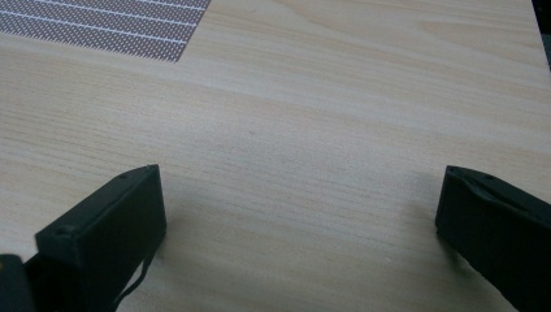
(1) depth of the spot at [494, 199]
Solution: 6.5 cm
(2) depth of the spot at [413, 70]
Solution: 12.8 cm
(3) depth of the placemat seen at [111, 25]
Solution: 14.2 cm
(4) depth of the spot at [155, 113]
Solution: 11.7 cm
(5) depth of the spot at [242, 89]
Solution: 12.3 cm
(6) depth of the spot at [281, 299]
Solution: 8.6 cm
